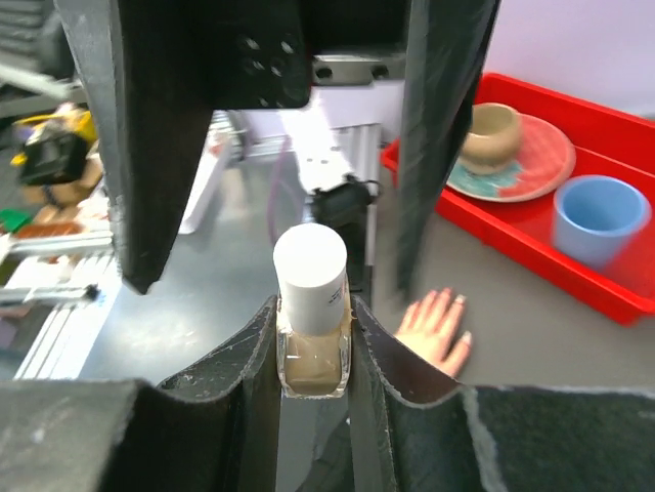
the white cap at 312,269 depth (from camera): 9 cm
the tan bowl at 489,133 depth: 65 cm
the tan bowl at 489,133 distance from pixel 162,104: 63 cm
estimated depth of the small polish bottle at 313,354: 11 cm
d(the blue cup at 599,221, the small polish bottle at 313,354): 52 cm
